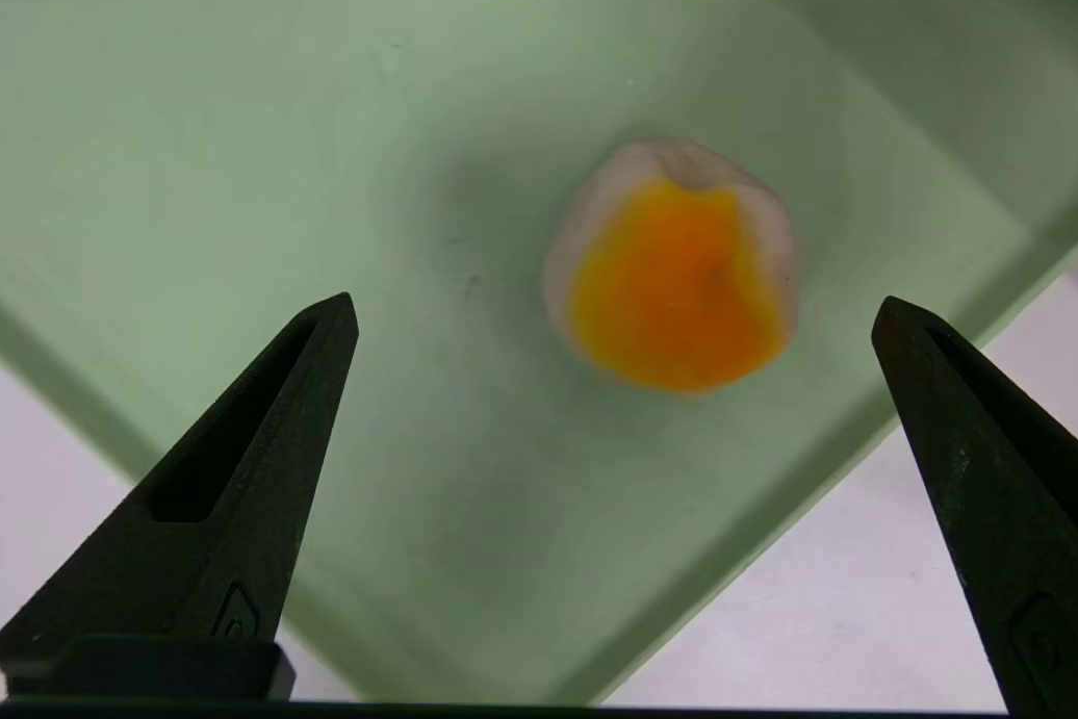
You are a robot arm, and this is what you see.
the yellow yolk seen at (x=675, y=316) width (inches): 2
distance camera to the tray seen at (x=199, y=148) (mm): 200
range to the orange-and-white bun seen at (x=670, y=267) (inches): 6
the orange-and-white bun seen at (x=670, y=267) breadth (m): 0.06
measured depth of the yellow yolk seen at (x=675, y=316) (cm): 15
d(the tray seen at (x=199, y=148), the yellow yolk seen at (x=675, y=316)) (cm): 15
